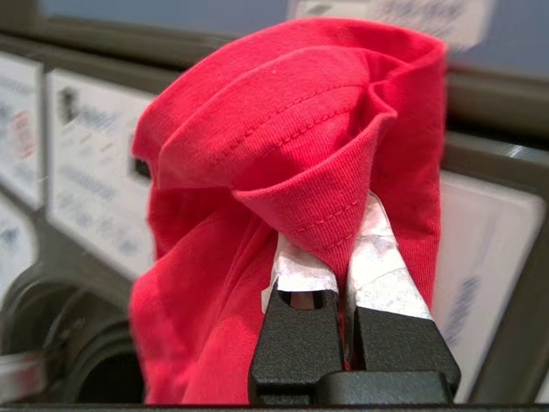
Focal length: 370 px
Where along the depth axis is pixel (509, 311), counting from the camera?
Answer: 122 millimeters
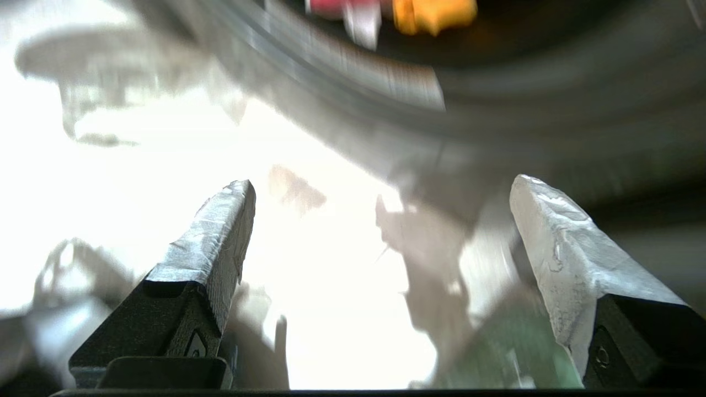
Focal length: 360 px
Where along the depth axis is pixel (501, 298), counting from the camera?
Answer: 664 millimeters
